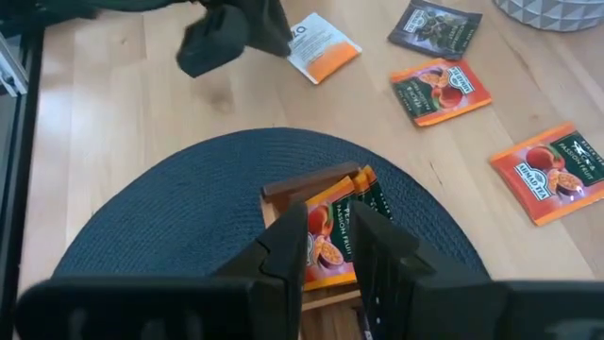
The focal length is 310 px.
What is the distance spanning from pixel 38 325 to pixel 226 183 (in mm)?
257

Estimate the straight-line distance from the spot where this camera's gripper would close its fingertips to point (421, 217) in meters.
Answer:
0.172

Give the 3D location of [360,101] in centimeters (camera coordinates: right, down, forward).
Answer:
(5.6, -6.8, 30.5)

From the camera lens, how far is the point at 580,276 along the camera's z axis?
22.5 centimetres

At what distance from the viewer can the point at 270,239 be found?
75 millimetres

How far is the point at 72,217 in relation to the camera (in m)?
0.301

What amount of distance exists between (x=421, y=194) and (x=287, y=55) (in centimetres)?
18.5

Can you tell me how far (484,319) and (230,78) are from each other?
1.102 feet

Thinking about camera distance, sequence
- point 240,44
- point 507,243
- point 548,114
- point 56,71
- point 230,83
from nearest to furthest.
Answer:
point 240,44 → point 507,243 → point 548,114 → point 230,83 → point 56,71

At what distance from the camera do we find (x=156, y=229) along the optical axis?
28.3 cm

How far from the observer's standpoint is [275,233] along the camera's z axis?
7.9 cm

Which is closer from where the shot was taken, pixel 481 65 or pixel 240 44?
pixel 240 44

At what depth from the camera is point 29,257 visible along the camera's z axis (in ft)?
0.961

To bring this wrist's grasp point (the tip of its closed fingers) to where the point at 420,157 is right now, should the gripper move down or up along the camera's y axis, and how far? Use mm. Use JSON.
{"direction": "up", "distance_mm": 30}

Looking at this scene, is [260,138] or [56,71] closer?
[260,138]

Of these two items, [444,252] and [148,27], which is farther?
[148,27]

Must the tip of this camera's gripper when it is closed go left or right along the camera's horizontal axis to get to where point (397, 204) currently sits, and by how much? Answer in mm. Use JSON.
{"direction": "right", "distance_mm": 70}

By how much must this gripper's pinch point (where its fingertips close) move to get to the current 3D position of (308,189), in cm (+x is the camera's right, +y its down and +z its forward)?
(-0.7, -0.5, 10.7)

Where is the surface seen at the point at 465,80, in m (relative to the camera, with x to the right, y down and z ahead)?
(0.156, -0.086, 0.293)

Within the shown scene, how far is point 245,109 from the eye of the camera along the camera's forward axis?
320 millimetres

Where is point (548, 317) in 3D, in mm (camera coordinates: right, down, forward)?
(29, 18, 36)

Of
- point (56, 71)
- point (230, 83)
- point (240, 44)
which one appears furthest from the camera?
point (56, 71)

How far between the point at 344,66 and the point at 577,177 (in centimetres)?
22.6

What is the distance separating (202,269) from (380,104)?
0.224 m

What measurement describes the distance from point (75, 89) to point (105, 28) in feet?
0.308

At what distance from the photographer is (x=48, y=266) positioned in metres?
0.286

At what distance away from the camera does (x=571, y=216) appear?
24.1cm
